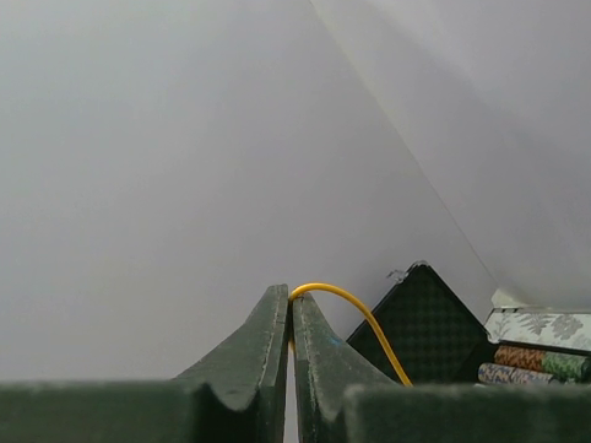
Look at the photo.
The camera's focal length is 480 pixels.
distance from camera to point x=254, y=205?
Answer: ~796 millimetres.
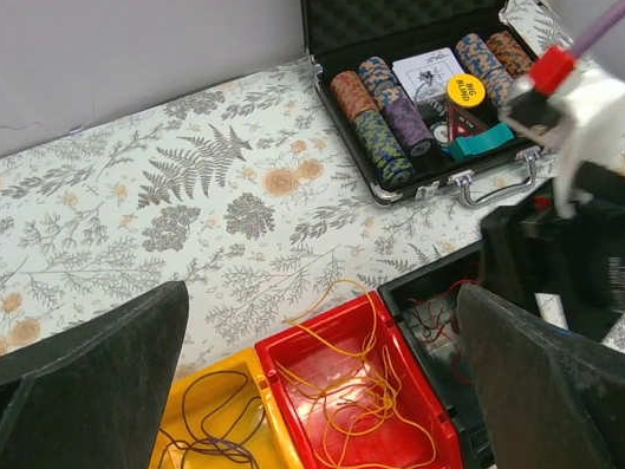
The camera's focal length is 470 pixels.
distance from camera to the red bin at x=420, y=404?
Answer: ~392 millimetres.
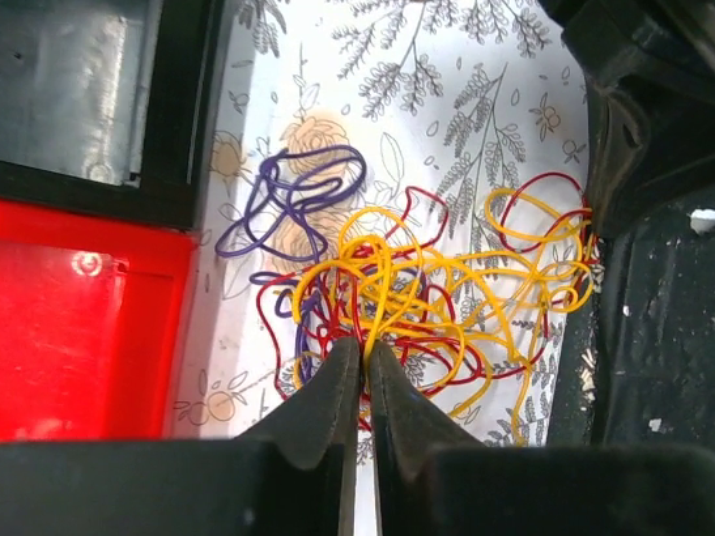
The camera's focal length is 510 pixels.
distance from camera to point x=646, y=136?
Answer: ~144 millimetres.
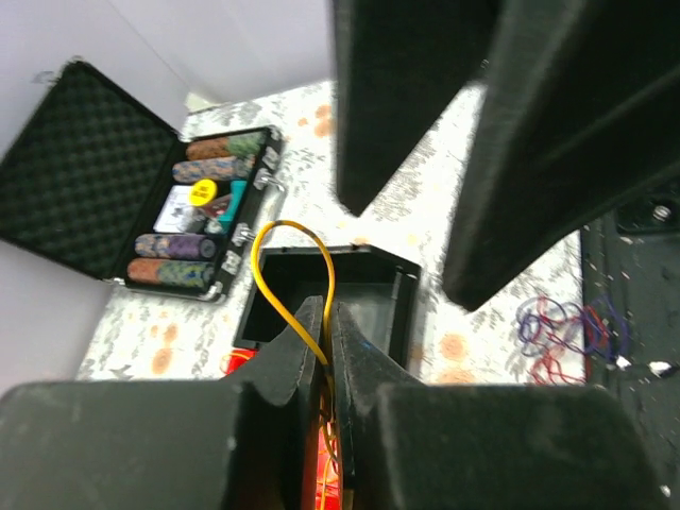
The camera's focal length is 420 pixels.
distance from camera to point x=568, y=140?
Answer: ~74 millimetres.
